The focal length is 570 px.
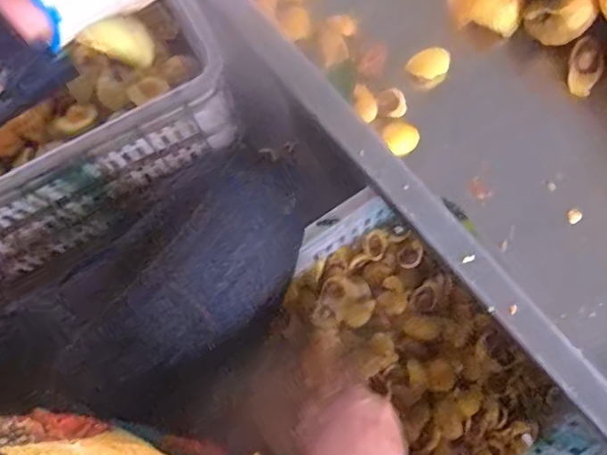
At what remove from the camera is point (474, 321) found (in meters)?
0.66

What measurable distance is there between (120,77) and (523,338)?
68.4 centimetres

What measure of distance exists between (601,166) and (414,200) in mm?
170

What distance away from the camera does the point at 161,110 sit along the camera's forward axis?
63.1 cm

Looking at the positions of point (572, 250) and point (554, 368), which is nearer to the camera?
point (554, 368)

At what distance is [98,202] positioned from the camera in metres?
0.77

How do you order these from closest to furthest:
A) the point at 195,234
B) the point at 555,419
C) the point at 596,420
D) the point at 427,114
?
the point at 596,420, the point at 195,234, the point at 427,114, the point at 555,419

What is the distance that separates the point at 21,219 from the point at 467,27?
557 mm

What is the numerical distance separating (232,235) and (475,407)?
0.37 meters

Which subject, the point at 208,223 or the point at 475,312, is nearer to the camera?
the point at 208,223

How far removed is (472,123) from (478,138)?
0.045ft

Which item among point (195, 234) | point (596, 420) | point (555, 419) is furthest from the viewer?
point (555, 419)

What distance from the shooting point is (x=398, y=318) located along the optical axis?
2.077ft

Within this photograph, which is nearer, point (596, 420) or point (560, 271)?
point (596, 420)

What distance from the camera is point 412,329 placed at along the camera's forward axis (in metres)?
0.63

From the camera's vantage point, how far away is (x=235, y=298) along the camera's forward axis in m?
0.43

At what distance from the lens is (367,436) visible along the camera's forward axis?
14.64 inches

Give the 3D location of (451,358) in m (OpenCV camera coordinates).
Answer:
(0.166, 0.146, 0.622)

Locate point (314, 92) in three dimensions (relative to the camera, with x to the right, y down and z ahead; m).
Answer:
(0.009, -0.095, 0.411)

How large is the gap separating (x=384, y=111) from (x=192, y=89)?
26.0cm

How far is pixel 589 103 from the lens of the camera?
46.0 cm

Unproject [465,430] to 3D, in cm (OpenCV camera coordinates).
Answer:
(17.9, 22.4, 61.1)

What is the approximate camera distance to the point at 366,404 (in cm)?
38.6
